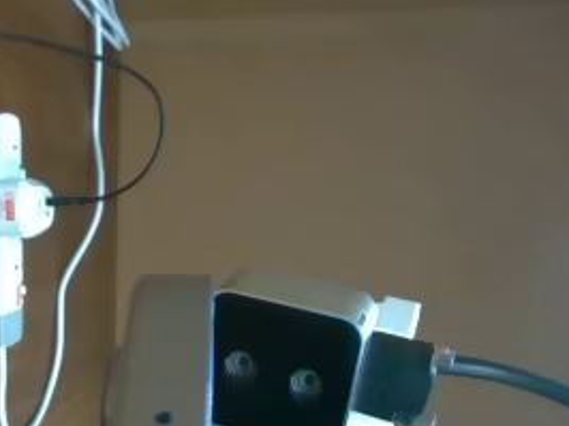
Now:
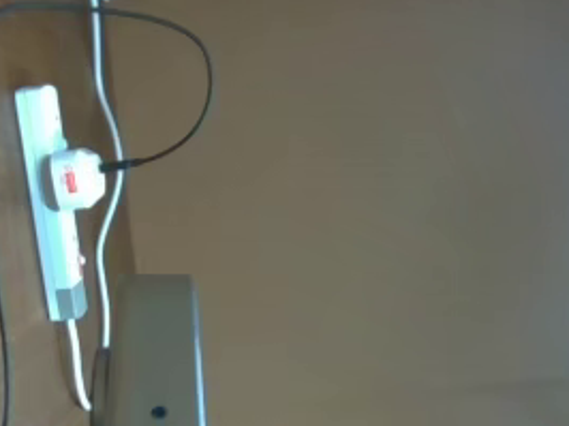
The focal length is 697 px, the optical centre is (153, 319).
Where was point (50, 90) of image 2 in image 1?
[10, 119]
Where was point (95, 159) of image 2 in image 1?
[42, 191]
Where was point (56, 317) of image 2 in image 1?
out of view
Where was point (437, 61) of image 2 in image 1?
[440, 149]
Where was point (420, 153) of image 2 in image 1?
[412, 239]
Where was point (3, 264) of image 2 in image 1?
out of view
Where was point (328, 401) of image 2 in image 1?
out of view
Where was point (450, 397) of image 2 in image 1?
out of view
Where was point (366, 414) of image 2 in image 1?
out of view
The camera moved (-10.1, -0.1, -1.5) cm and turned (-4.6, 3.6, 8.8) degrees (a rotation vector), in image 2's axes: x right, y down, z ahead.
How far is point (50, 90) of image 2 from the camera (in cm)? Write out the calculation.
Match in image 1: (10, 119)
Lens distortion: small
With the camera's turn undone = (10, 119) rotated by (4.6, -3.6, -8.8) degrees = (-75, 82)
Disparity in x = -75 - 50 = -125 px
Pixels from centre = -75 - 153 = -228 px
Depth = (focal length * move right - pixels from centre * move ahead) / disparity = (697 * (-10.1) - (-228) * (-1.5)) / (-125) = (-7039.7 - 342) / (-125) = -7381.7 / (-125) = 59.1 cm
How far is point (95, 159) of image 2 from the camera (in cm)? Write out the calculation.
Match in image 1: (42, 191)
Lens distortion: small
With the camera's turn undone = (42, 191) rotated by (4.6, -3.6, -8.8) degrees = (-29, 153)
Disparity in x = -29 - 95 = -124 px
Pixels from centre = -29 - 153 = -182 px
Depth = (focal length * move right - pixels from centre * move ahead) / disparity = (697 * (-10.1) - (-182) * (-1.5)) / (-124) = (-7039.7 - 273) / (-124) = -7312.7 / (-124) = 59.0 cm
